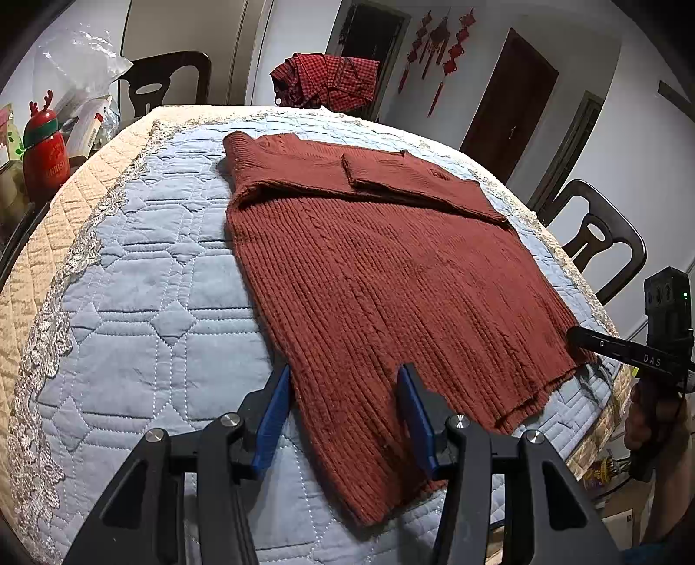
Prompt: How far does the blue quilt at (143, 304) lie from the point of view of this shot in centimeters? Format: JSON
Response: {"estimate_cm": 12.1}

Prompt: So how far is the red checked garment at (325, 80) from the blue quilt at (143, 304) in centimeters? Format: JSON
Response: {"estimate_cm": 116.2}

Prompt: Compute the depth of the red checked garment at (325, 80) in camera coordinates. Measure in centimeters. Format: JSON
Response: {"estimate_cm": 83.9}

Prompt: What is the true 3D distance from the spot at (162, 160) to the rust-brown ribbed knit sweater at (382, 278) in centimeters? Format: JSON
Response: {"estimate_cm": 28.6}

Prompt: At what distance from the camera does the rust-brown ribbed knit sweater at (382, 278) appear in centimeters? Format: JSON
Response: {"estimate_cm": 16.8}

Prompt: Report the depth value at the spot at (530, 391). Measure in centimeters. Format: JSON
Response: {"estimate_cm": 13.4}

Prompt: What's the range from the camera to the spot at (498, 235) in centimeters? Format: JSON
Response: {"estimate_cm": 27.5}

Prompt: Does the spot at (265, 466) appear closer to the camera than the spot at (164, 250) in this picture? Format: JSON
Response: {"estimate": true}

